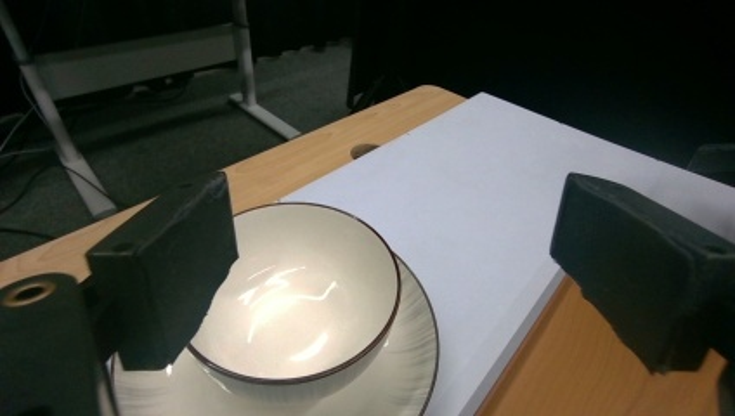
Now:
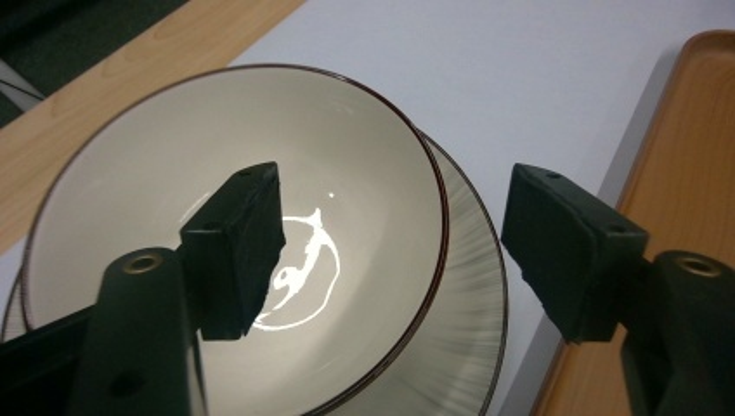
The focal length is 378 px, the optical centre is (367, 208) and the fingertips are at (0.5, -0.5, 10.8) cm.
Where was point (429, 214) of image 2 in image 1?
[390, 298]
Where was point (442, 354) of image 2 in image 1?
[389, 405]
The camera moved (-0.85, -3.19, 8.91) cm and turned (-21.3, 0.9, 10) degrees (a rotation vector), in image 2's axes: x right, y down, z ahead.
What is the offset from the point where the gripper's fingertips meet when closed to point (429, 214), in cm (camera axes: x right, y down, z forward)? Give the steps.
In image 1: (390, 298)
Lens distortion: small
Corrected for the turn = (390, 298) rotated by (21.3, -0.9, -10) degrees = (386, 151)
Disparity in y = 151 - 214 = -63 px
Pixels from centre = 151 - 208 = -57 px
Depth = (focal length · move down - pixels from centre · move ahead) / disparity = (378 · (-3.19) - (-57) · 8.91) / (-63) = (-1205.82 - (-507.87)) / (-63) = -697.95 / (-63) = 11.1 cm
Right of the camera = (x - centre x) · depth / focal length = (429 - 367) · 11.1 / 378 = 1.8 cm
Down from the camera = (y - centre y) · depth / focal length = (214 - 208) · 11.1 / 378 = 0.2 cm
From the fingertips = (right, down, depth) - fingertips = (1.8, 0.2, 11.1) - (0.5, -0.5, 10.8) = (1.3, 0.7, 0.3) cm
Between the fingers? yes
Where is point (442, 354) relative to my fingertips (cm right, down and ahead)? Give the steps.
In image 1: (389, 405)
Lens distortion: small
Corrected for the turn = (389, 405) rotated by (21.3, -0.9, -10) degrees = (400, 244)
Disparity in y = 244 - 354 = -110 px
Pixels from centre = 244 - 208 = 36 px
Depth = (focal length · move down - pixels from centre · move ahead) / disparity = (378 · (-3.19) - 36 · 8.91) / (-110) = (-1205.82 - 320.76) / (-110) = -1526.58 / (-110) = 13.9 cm
Right of the camera = (x - centre x) · depth / focal length = (442 - 367) · 13.9 / 378 = 2.8 cm
Down from the camera = (y - centre y) · depth / focal length = (354 - 208) · 13.9 / 378 = 5.4 cm
From the fingertips = (right, down, depth) - fingertips = (2.8, 5.4, 13.9) - (0.5, -0.5, 10.8) = (2.3, 5.9, 3.1) cm
Between the fingers? no
